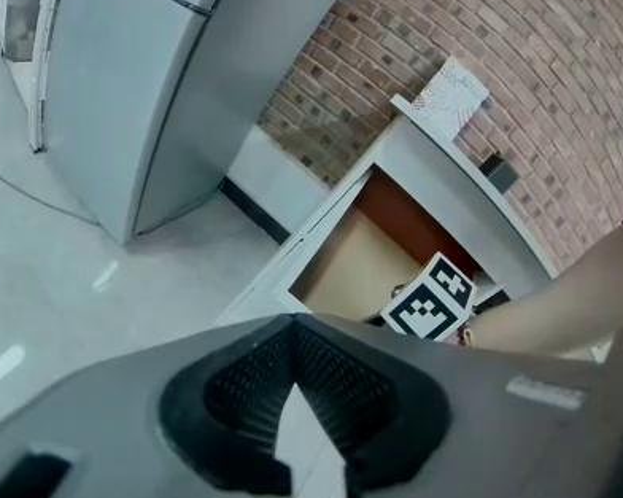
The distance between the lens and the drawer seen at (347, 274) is 43.4 cm.
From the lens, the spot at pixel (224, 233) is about 93.8 cm away.
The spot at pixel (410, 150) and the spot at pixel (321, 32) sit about 71.1 cm from each other.
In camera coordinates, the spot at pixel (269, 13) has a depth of 36.8 cm.
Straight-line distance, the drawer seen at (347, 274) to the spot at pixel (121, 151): 53.7 cm.
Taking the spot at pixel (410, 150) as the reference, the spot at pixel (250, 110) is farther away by 39.8 cm.
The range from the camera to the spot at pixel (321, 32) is 64.7 cm.
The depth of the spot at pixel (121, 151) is 40.3 cm.
